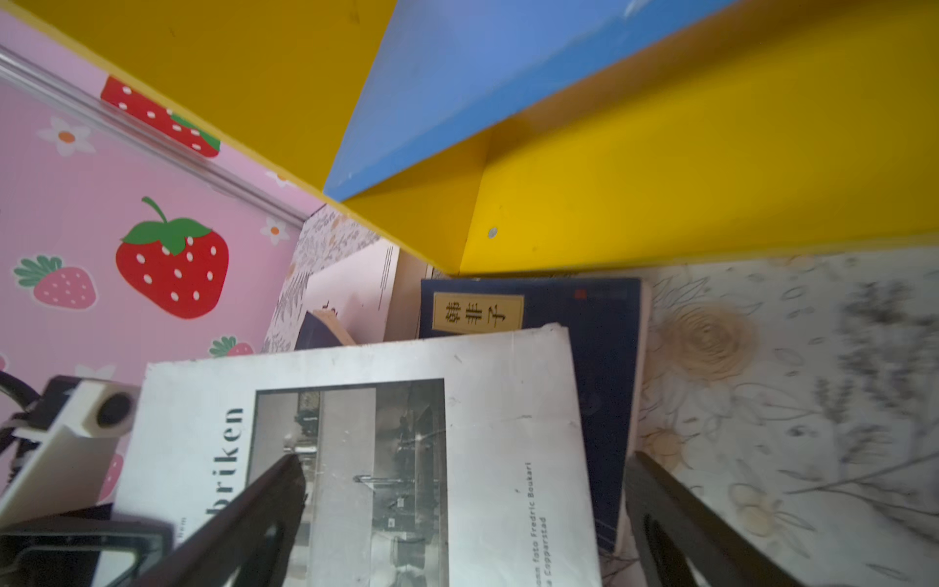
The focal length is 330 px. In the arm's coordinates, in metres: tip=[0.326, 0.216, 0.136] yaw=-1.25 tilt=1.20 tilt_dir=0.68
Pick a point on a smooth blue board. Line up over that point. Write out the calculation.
Smooth blue board: pixel (467, 59)
Spot straight below the gripper: (567, 488)
Gap right in the image: about 0.030 m (measured in the arm's xy plane; from this camera angle, the point appears left of the landing spot)
Gap up in the image: about 0.138 m
Image right, in the arm's axes = (cos(yaw), sin(yaw)) = (cos(-1.25), sin(-1.25)) = (0.315, -0.949)
Image up, in the arm's axes = (-sin(yaw), cos(yaw)) = (0.949, 0.315)
Move = gap right * image right + gap up * image up = 0.030 * (0.315, -0.949) + 0.138 * (0.949, 0.315) = (0.140, 0.015) m
Target = tip + move = (0.326, 0.216) + (0.140, 0.015) = (0.466, 0.231) m
Length of the move = sqrt(0.140^2 + 0.015^2) = 0.141 m
Lined up before the move (within 0.02 m)? 0.141 >= 0.02, so no
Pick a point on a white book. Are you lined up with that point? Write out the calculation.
White book: pixel (432, 433)
Spot straight below the gripper: (567, 488)
Gap right in the image: about -0.050 m
Gap up in the image: about 0.022 m
Image right, in the arm's axes = (cos(yaw), sin(yaw)) = (cos(-1.25), sin(-1.25)) = (0.315, -0.949)
Image up, in the arm's axes = (-sin(yaw), cos(yaw)) = (0.949, 0.315)
Move = gap right * image right + gap up * image up = -0.050 * (0.315, -0.949) + 0.022 * (0.949, 0.315) = (0.005, 0.054) m
Target = tip + move = (0.326, 0.216) + (0.005, 0.054) = (0.331, 0.270) m
Length of the move = sqrt(0.005^2 + 0.054^2) = 0.054 m
Lined up (within 0.02 m)? 0.054 >= 0.02, so no
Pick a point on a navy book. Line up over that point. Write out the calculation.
Navy book: pixel (601, 308)
Spot straight below the gripper: (567, 488)
Gap right in the image: about 0.020 m
Gap up in the image: about 0.086 m
Image right, in the arm's axes = (cos(yaw), sin(yaw)) = (cos(-1.25), sin(-1.25)) = (0.315, -0.949)
Image up, in the arm's axes = (-sin(yaw), cos(yaw)) = (0.949, 0.315)
Move = gap right * image right + gap up * image up = 0.020 * (0.315, -0.949) + 0.086 * (0.949, 0.315) = (0.088, 0.008) m
Target = tip + move = (0.326, 0.216) + (0.088, 0.008) = (0.414, 0.224) m
Length of the move = sqrt(0.088^2 + 0.008^2) = 0.088 m
Lined up before the move (within 0.02 m)? 0.088 >= 0.02, so no
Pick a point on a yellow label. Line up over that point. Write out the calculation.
Yellow label: pixel (464, 312)
Spot straight below the gripper: (567, 488)
Gap right in the image: about -0.085 m
Gap up in the image: about 0.123 m
Image right, in the arm's axes = (cos(yaw), sin(yaw)) = (cos(-1.25), sin(-1.25)) = (0.315, -0.949)
Image up, in the arm's axes = (-sin(yaw), cos(yaw)) = (0.949, 0.315)
Move = gap right * image right + gap up * image up = -0.085 * (0.315, -0.949) + 0.123 * (0.949, 0.315) = (0.090, 0.119) m
Target = tip + move = (0.326, 0.216) + (0.090, 0.119) = (0.416, 0.335) m
Length of the move = sqrt(0.090^2 + 0.119^2) = 0.149 m
Lined up before the move (within 0.02 m)? 0.149 >= 0.02, so no
